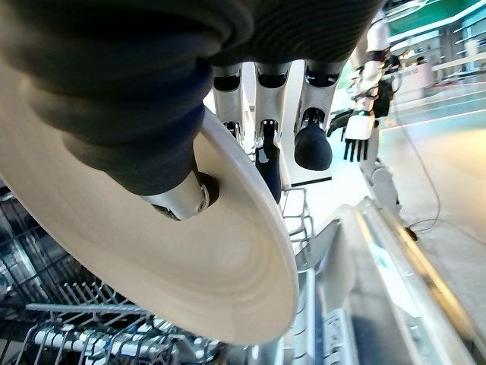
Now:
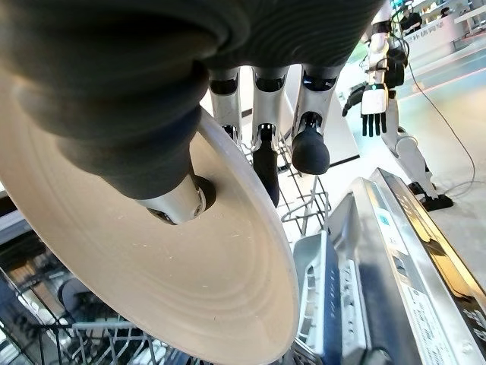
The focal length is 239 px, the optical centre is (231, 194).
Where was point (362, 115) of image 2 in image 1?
[346, 139]
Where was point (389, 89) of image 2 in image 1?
[375, 118]
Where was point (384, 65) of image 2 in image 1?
[374, 94]
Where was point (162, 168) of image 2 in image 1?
on the gripper
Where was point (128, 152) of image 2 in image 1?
on the gripper
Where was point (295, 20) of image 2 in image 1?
on the gripper
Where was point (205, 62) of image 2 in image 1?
on the gripper
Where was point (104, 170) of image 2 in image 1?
on the gripper
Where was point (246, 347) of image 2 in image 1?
out of view
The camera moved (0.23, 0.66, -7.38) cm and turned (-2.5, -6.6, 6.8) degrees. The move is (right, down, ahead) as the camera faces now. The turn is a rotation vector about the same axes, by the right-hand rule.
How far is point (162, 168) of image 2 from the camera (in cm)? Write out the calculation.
Same point in image 1: it moves with the camera, so can't triangulate
Depth by eye ~ 7.0 cm
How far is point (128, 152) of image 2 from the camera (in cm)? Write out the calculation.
Same point in image 1: it moves with the camera, so can't triangulate
Depth by eye ~ 6.1 cm
